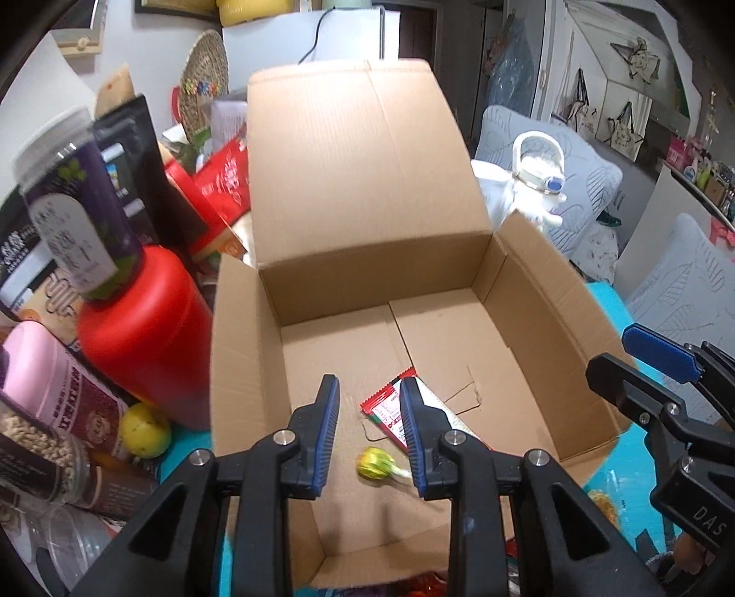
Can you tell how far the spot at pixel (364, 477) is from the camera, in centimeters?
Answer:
20.1 cm
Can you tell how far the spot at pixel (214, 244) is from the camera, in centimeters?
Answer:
22.7 cm
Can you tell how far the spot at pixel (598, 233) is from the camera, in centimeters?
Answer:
120.2 cm
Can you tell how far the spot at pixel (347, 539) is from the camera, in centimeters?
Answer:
16.7 cm
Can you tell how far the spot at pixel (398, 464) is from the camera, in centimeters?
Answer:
20.7 cm
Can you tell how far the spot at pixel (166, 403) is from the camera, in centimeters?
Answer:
16.9 cm
